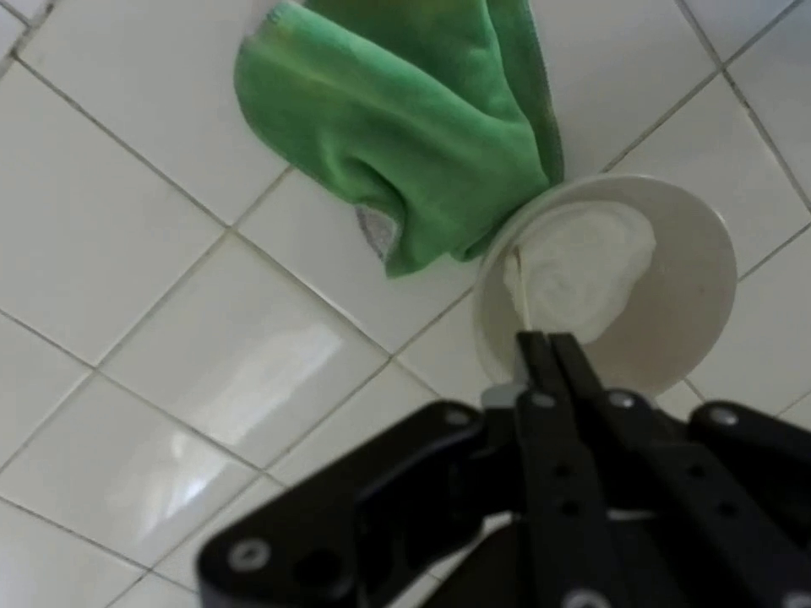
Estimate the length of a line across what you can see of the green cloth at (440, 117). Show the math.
Real size ≈ 12.8 cm
Opposite edges: (277, 153), (549, 94)
Size in the image = √((549 - 277)² + (153 - 94)²) = 278 px
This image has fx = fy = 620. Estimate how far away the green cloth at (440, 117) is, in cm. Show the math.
Distance = focal length · real size / size in the image = 620 · 12.8 / 278 = 28.5 cm
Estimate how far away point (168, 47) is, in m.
0.265
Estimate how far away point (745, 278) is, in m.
0.358
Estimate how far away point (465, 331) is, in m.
0.352
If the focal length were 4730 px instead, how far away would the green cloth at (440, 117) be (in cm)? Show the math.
Distance = focal length · real size / size in the image = 4730 · 12.8 / 278 = 217.8 cm
